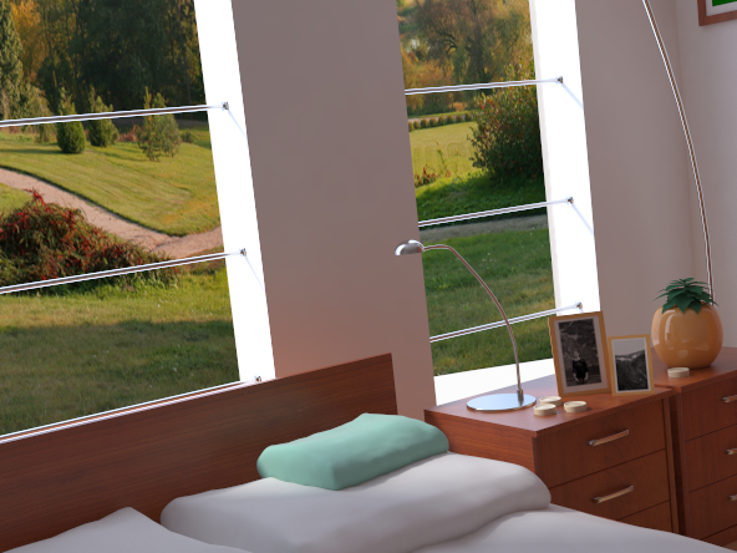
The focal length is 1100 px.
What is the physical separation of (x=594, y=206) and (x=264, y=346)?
1228 mm

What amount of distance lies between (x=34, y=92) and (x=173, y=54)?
0.64 meters

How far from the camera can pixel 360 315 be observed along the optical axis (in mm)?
2961

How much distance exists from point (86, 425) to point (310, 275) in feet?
2.68

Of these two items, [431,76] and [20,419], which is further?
[431,76]

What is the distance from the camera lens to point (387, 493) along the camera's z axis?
7.00ft

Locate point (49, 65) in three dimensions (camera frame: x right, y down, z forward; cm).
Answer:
(-133, -88, 454)

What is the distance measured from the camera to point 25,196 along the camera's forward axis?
451 centimetres

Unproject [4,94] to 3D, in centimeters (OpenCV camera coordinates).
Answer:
(-149, -75, 445)

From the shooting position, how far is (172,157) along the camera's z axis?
481 centimetres

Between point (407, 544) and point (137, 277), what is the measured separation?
2999 millimetres

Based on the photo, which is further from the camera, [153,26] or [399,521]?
[153,26]

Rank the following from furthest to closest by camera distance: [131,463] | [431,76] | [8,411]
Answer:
1. [431,76]
2. [8,411]
3. [131,463]

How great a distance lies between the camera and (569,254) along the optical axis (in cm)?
357

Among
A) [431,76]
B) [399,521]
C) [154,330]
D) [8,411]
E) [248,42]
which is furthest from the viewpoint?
[431,76]

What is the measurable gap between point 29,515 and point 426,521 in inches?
31.5

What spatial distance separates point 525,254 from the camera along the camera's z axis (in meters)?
5.42

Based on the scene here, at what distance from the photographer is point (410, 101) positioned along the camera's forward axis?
5210mm

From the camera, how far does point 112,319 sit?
4716 mm

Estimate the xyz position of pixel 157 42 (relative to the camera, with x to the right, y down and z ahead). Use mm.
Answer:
(-916, -1013, 4761)

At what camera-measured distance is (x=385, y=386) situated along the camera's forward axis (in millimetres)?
2697

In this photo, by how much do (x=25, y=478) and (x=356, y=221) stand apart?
1.16 m

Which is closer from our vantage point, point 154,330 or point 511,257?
point 154,330
